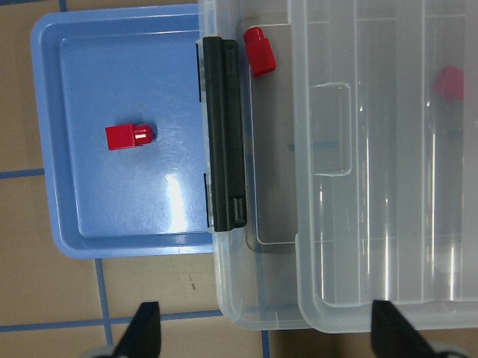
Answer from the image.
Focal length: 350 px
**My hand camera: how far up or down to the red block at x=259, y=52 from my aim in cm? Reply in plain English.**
The red block at x=259, y=52 is 19.0 cm up.

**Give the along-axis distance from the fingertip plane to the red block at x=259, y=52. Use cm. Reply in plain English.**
It's 30.1 cm.

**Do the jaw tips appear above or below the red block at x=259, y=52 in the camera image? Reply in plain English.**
The jaw tips appear below the red block at x=259, y=52 in the camera image.

